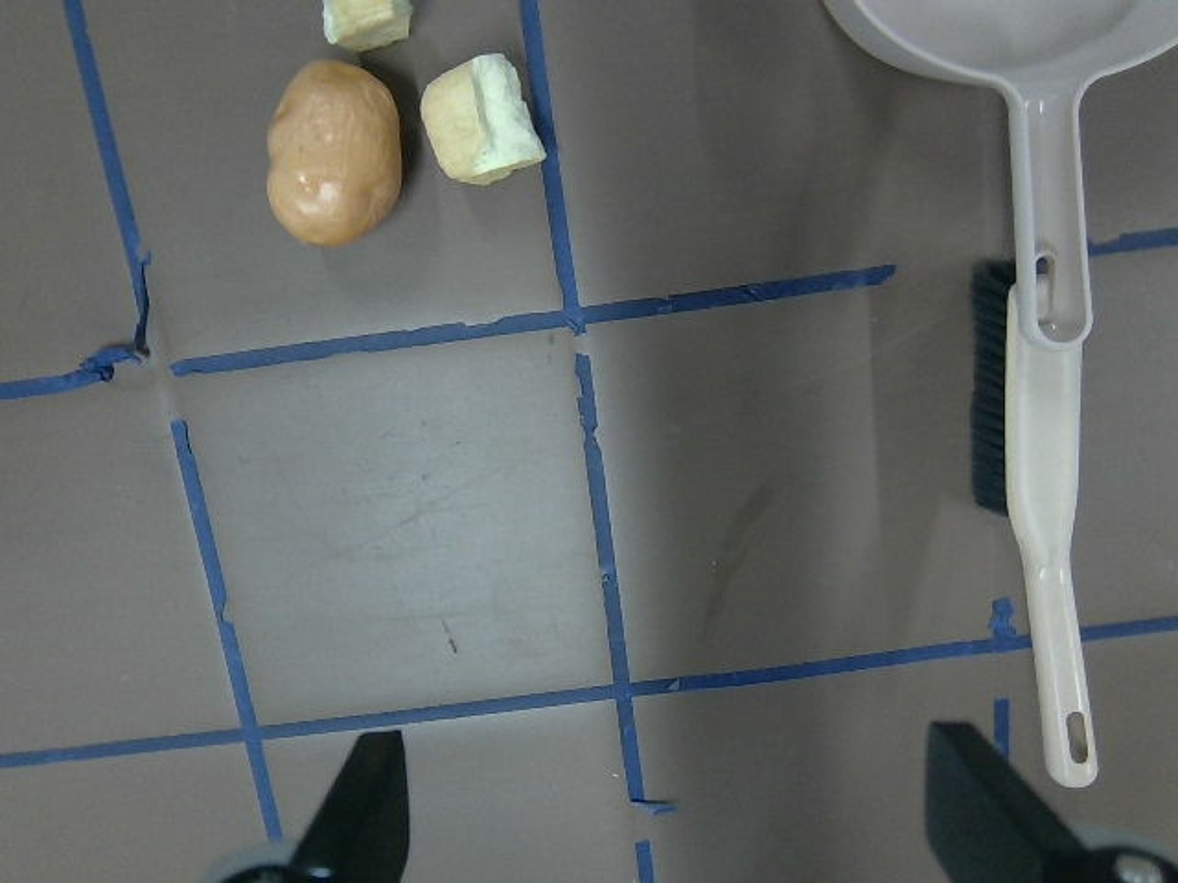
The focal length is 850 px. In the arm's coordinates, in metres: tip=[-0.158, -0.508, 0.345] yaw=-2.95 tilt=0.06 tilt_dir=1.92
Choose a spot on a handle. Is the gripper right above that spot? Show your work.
Handle: pixel (1044, 120)
Going straight down, the gripper lands at: (613, 441)
Gap right in the image ≈ 0.205 m
Gap up in the image ≈ 0.163 m
Image right, in the arm's axes = (cos(yaw), sin(yaw)) = (cos(-2.95), sin(-2.95)) = (-0.982, -0.190)
Image up, in the arm's axes = (-sin(yaw), cos(yaw)) = (0.190, -0.982)
Move = gap right × image right + gap up × image up = 0.205 × (-0.982, -0.190) + 0.163 × (0.190, -0.982) = (-0.170, -0.199) m
New position = tip + move = (-0.158, -0.508) + (-0.170, -0.199) = (-0.328, -0.707) m
Distance to move = √((-0.170)² + (-0.199)²) = 0.262 m
Lined up (within 0.02 m)? 0.262 ≥ 0.02, so no
